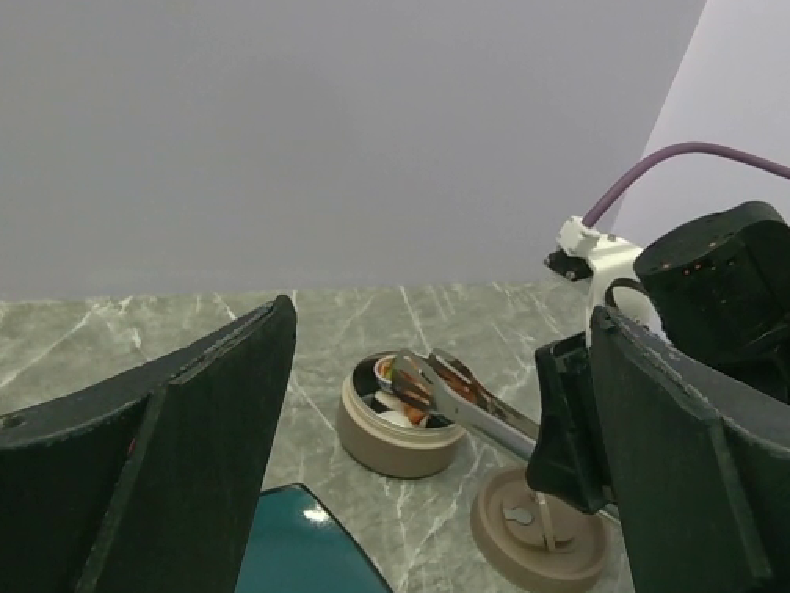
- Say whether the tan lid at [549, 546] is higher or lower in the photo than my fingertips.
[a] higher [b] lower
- [b] lower
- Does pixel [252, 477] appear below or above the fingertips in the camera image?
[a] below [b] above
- [a] below
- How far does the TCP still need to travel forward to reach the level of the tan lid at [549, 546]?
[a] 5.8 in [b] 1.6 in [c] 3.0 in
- [b] 1.6 in
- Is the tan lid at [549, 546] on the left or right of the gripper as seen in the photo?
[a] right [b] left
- [a] right
